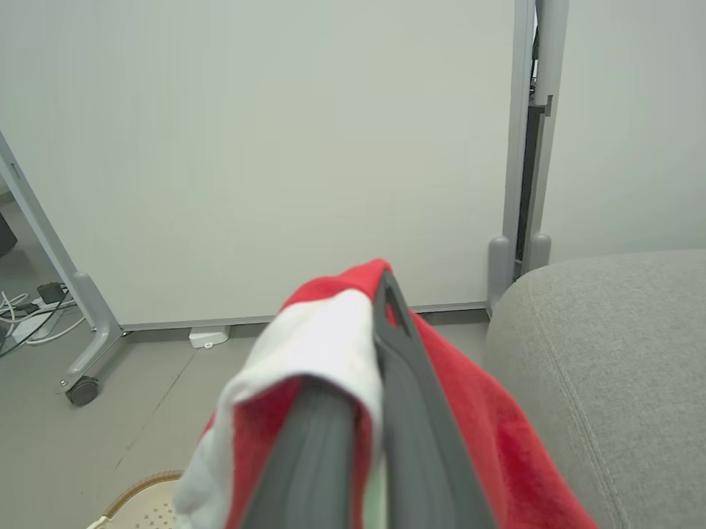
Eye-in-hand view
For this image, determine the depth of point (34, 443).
~739 millimeters
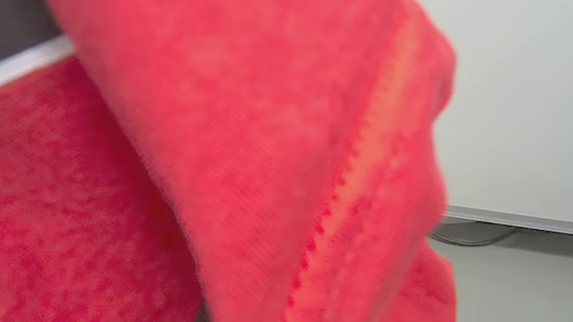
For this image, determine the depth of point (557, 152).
~634 millimeters
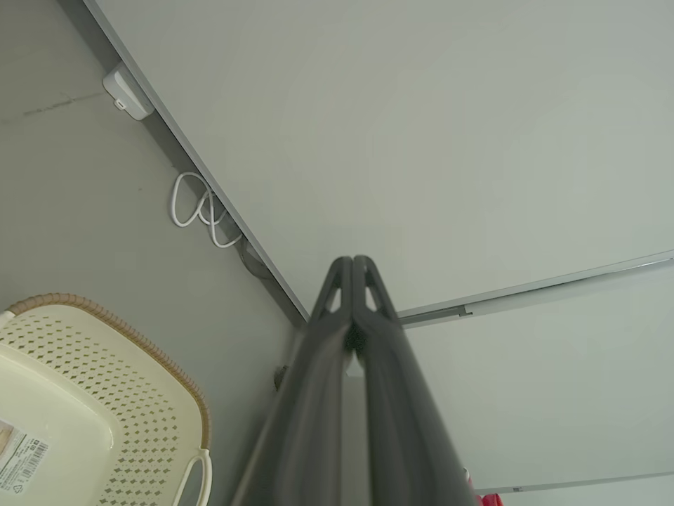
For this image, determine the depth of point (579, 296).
~787 millimeters
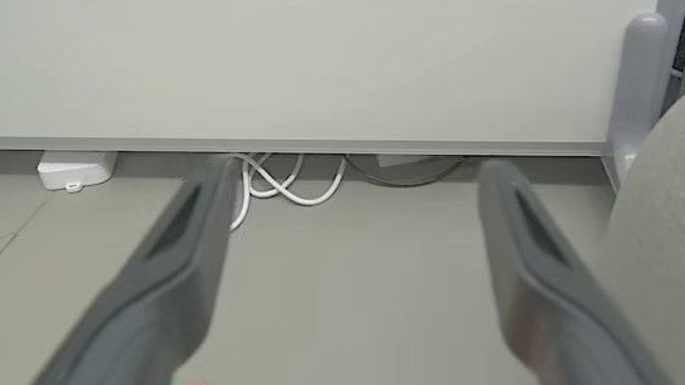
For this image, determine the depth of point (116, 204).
~812 millimeters
